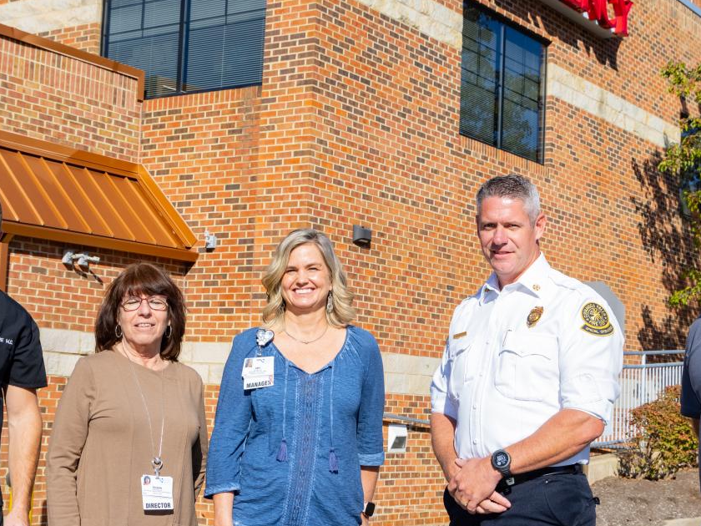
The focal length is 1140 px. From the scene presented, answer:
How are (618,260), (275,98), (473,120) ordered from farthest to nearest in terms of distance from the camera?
(618,260), (473,120), (275,98)

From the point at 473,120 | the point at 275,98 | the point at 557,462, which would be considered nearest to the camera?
the point at 557,462

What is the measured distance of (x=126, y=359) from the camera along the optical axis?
456 cm

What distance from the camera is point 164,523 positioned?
4.47 meters

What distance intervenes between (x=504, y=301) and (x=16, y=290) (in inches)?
315

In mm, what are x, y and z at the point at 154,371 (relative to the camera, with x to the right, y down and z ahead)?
(-796, 439, 4628)

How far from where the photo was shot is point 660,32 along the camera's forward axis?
20045 mm

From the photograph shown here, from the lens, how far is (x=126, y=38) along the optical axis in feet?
48.5

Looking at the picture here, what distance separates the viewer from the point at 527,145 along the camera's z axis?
1667 centimetres

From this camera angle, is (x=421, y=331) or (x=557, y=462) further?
(x=421, y=331)

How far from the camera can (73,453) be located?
14.4 feet

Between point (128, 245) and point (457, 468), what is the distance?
28.8 ft

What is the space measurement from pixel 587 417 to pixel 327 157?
919cm

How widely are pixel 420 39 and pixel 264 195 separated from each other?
3.12 m

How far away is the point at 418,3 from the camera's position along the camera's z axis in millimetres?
14383

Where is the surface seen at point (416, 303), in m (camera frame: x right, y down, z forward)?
(0.83, 0.50, 14.21)

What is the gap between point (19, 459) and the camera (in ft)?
14.8

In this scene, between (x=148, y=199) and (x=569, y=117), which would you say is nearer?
(x=148, y=199)

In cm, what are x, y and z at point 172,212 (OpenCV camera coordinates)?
(-213, -60, 1357)

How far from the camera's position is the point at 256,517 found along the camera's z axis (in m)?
4.22

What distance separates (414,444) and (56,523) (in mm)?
9928

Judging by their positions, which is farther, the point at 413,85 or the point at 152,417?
the point at 413,85

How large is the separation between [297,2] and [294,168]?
195cm
